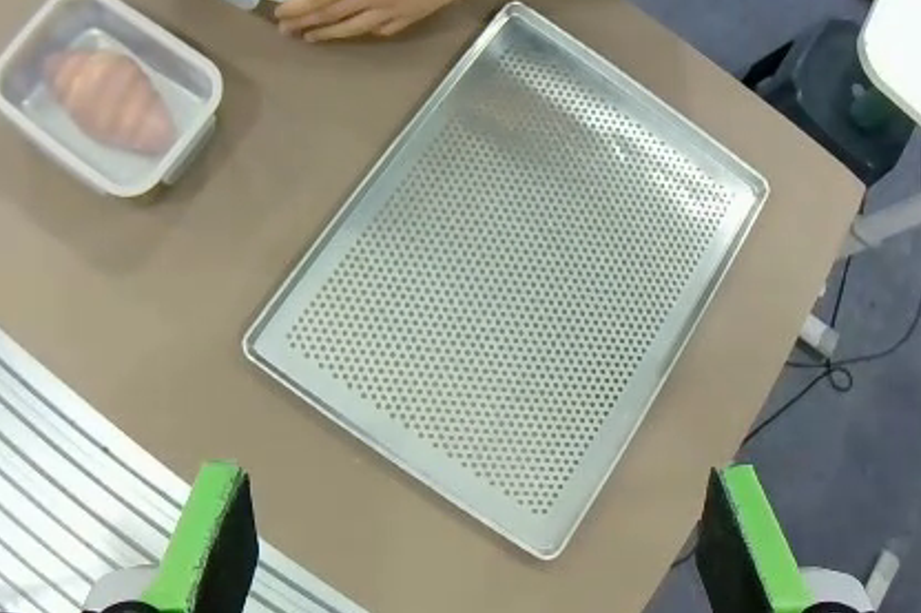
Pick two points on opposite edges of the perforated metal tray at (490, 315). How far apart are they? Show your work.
True span ≈ 30.4 cm
Edges: (372, 172), (663, 375)
Span in pixels = √((663 − 372)² + (375 − 172)²) = 355 px
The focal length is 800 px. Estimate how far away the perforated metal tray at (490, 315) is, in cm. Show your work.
Depth = focal length × true span ÷ span in pixels = 800 × 30.4 ÷ 355 = 68.5 cm
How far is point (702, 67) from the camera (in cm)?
76.1
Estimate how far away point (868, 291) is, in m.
1.752
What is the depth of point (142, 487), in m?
0.705
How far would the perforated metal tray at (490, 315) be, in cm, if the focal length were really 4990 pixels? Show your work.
Depth = focal length × true span ÷ span in pixels = 4990 × 30.4 ÷ 355 = 427.3 cm
